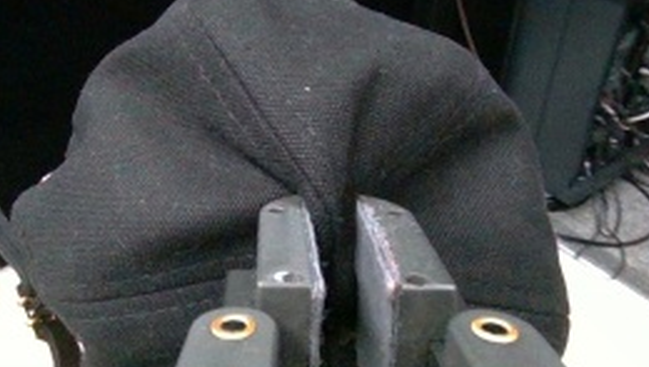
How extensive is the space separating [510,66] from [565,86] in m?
0.151

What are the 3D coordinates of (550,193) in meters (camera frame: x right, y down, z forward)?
(0.617, 0.029, 1.553)

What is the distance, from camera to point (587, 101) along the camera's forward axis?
1.352 meters

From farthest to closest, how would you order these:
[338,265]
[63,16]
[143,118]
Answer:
[63,16], [143,118], [338,265]

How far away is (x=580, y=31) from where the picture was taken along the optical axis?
129.1 cm

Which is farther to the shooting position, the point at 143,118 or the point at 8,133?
the point at 8,133

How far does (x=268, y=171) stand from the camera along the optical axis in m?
0.121

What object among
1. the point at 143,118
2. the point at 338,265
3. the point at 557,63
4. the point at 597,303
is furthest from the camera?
the point at 557,63

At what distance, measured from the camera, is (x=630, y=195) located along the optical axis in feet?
5.376

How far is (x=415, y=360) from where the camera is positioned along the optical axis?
0.080 metres

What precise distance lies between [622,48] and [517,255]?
59.36 inches

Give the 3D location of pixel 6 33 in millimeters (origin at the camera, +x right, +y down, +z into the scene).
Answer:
(-590, -278, 960)

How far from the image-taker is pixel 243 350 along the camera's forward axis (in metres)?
0.065

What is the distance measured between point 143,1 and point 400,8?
684 millimetres

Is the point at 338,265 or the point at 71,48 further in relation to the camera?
the point at 71,48

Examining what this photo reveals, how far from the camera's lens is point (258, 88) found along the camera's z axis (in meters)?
0.120

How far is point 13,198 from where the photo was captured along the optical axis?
3.689 ft

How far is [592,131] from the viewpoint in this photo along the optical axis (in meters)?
1.421

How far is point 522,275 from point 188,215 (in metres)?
0.085

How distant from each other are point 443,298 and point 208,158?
68 mm

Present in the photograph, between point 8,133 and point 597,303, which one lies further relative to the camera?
point 8,133

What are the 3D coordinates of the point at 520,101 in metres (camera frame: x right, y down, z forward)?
(0.513, -0.217, 1.491)

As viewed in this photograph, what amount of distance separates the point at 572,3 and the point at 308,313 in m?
1.387
